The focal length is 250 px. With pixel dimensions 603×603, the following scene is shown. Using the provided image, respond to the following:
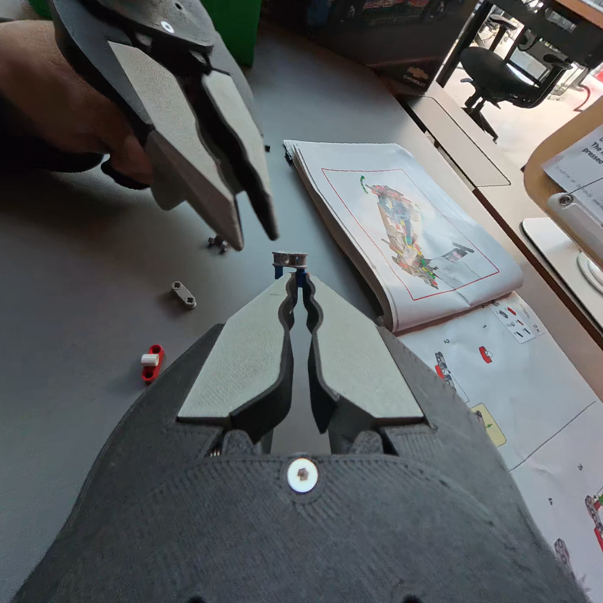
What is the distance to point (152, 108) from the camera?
0.116m

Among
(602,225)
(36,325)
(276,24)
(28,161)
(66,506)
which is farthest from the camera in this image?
(276,24)

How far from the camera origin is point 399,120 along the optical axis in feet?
1.423

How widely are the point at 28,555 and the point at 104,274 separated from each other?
0.514 ft

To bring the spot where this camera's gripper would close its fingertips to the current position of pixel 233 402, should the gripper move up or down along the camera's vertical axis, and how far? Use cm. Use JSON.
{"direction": "down", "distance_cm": 4.1}

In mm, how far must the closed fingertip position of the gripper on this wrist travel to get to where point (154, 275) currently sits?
123

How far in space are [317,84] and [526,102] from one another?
7.200 ft

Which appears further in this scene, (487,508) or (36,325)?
(36,325)

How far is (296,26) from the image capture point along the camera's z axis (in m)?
0.482

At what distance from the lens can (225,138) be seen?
15.1 centimetres

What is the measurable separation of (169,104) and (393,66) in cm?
57.9

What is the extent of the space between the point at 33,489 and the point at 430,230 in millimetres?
375

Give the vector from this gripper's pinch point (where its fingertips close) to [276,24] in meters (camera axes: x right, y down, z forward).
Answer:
(-0.047, -0.517, 0.332)

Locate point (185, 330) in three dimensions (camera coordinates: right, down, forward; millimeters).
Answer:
(-85, 21, 185)

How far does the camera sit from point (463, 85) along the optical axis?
249.0cm

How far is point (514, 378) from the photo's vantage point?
0.229 metres

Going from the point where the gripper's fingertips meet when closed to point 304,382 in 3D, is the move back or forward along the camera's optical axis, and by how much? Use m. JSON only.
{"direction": "forward", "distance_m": 0.036}

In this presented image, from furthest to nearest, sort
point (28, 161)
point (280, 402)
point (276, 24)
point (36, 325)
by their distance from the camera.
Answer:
point (276, 24)
point (28, 161)
point (36, 325)
point (280, 402)

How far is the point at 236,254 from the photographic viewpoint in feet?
0.743

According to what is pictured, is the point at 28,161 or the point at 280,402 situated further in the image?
the point at 28,161

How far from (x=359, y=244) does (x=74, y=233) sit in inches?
9.23

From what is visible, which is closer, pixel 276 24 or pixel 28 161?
pixel 28 161

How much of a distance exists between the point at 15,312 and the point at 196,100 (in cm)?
17.5

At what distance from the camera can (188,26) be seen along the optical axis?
0.457ft

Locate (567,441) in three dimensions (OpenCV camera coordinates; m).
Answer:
(0.225, 0.119, 0.214)

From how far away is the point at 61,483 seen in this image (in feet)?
0.435

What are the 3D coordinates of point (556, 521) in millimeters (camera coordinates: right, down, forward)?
(181, 156, 179)
